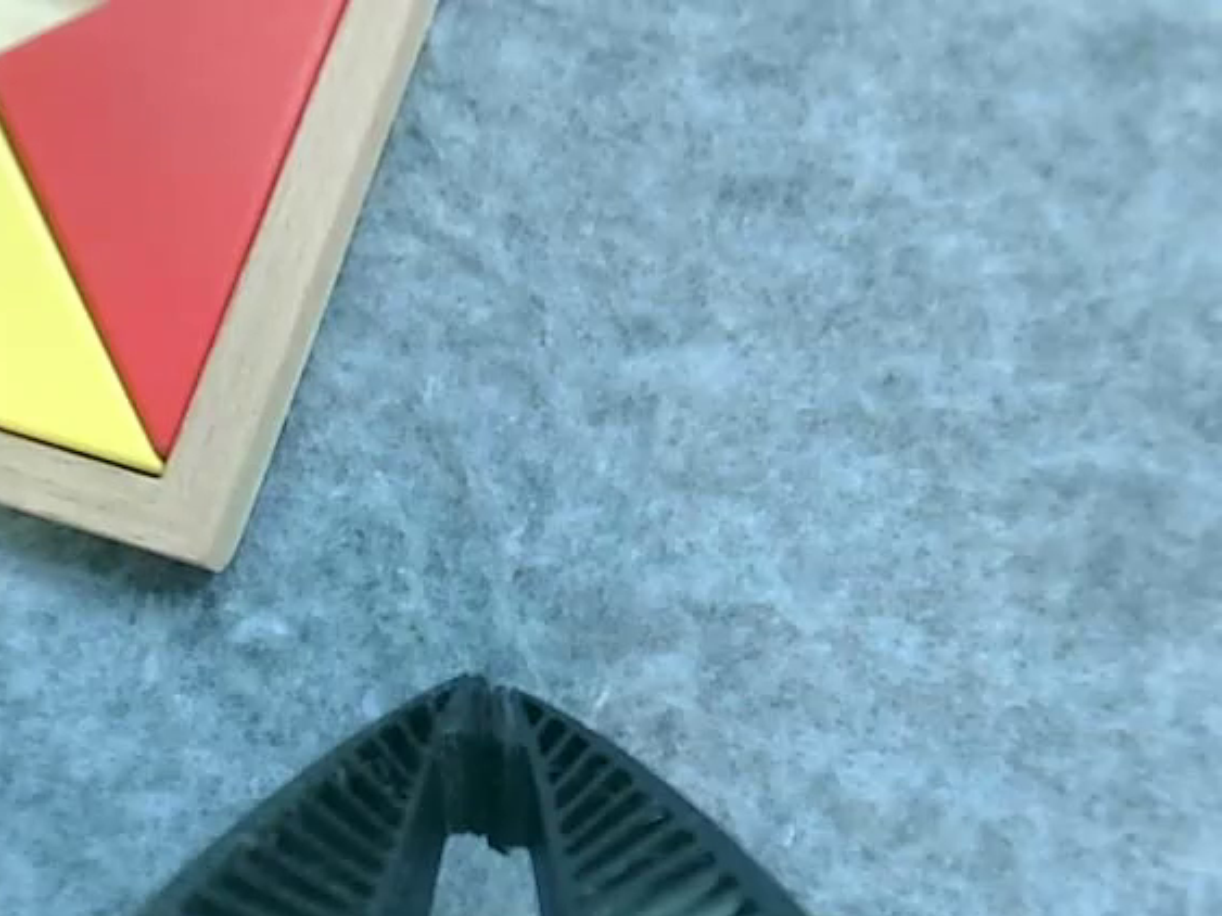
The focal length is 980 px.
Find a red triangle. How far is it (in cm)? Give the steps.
Position in the image: (148, 109)
Edges: (8, 131), (254, 228)
Apparent size = √((254 − 8)² + (228 − 131)²) = 264 px
Physical size ≈ 3.9 cm
Distance from the camera = focal length × physical size ÷ apparent size = 980 × 3.9 ÷ 264 = 14.5 cm
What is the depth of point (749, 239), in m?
0.15
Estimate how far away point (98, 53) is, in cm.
14.2
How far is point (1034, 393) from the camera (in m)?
0.14
